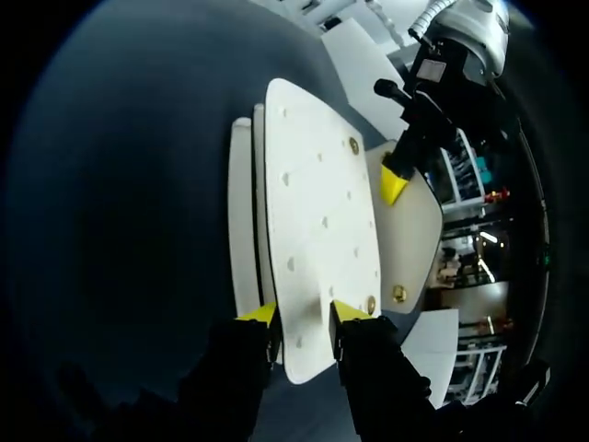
Of the spot at pixel (384, 313) and the spot at pixel (225, 77), the one nearer the lens is the spot at pixel (225, 77).
The straight-line distance between the spot at pixel (398, 288) and the spot at pixel (332, 96) is 365 millimeters.
From the viewpoint of this photo, the spot at pixel (294, 225) is 113 millimeters away.
In this photo, of the spot at pixel (208, 168) and the spot at pixel (332, 96), the more distant one is the spot at pixel (332, 96).
In this photo, of the spot at pixel (398, 288) and the spot at pixel (235, 199), the more distant one is the spot at pixel (398, 288).
